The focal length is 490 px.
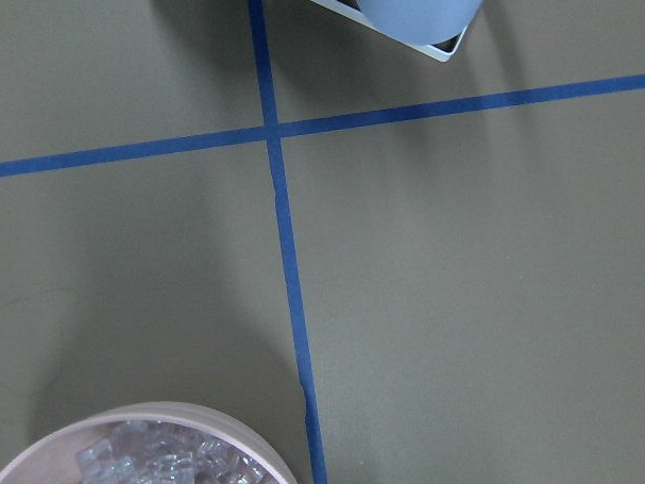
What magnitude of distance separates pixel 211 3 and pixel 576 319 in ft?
1.121

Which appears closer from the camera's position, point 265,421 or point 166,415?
point 166,415

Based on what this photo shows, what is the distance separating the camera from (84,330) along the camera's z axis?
350 mm

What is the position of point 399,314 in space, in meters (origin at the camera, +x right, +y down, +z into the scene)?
(0.055, 0.052, 0.352)

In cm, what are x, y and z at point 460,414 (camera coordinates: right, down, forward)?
(10.0, 12.4, 35.6)

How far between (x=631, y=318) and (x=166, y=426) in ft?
1.089

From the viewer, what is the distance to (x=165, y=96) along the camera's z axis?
0.343m

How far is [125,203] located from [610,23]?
0.365m

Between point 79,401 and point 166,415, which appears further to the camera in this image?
point 79,401

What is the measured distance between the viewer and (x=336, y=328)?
0.352 metres

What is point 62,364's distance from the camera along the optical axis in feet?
1.150

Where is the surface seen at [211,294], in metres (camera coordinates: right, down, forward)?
(-0.079, 0.037, 0.350)

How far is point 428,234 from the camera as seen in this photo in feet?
1.148

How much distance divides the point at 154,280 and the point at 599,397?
1.087 feet

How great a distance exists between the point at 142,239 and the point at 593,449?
0.358m

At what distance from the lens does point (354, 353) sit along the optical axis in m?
0.353

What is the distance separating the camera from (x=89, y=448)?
311 millimetres

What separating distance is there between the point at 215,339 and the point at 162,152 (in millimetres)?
138

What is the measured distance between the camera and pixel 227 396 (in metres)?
0.353

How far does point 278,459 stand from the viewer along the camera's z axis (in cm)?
29.8

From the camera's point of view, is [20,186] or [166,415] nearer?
[166,415]
